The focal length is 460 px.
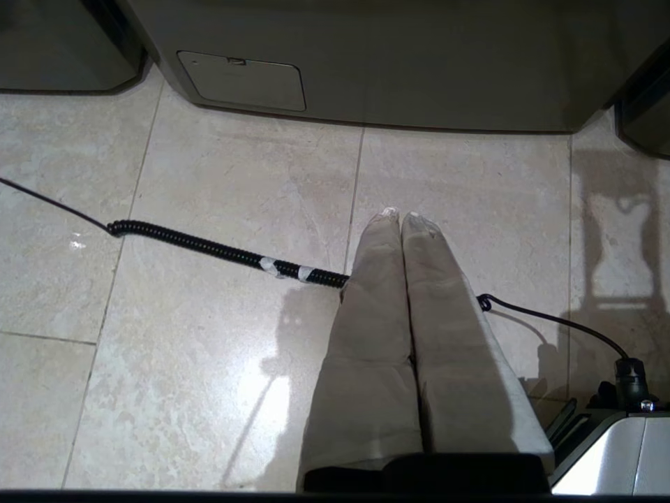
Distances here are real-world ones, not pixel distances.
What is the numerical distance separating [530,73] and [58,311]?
0.713m

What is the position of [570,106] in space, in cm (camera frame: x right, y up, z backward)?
(32.5, 20.0, -61.6)

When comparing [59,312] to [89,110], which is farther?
[89,110]

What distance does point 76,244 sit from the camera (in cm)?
69.1

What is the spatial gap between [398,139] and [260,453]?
1.628ft

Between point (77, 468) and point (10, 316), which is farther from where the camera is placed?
point (10, 316)

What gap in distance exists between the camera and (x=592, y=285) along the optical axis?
64.8cm

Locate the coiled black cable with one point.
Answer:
(219, 247)

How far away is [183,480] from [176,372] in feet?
0.459

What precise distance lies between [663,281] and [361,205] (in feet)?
1.503

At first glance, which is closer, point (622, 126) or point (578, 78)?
point (578, 78)

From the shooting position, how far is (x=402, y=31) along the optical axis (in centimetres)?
50.1

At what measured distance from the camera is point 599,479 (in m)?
0.367

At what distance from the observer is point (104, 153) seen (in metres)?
0.723

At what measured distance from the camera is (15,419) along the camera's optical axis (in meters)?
0.639

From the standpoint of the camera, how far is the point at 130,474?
2.019ft

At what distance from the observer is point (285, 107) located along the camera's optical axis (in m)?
0.682

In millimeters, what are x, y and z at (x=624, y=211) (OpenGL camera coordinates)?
(440, 61, -672)
